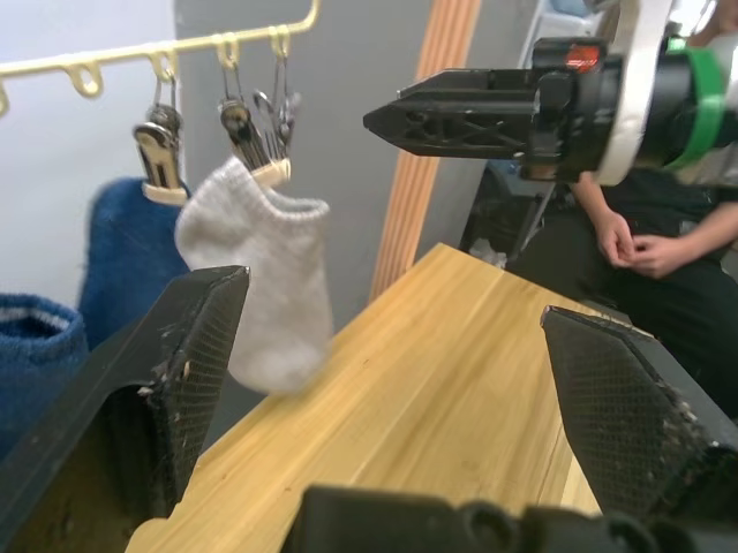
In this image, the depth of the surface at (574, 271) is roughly 0.930m.
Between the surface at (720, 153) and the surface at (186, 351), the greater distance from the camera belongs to the surface at (720, 153).
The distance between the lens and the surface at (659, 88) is 0.177m.
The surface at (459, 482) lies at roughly 0.335m from the camera.
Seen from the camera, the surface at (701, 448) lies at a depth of 0.061m.
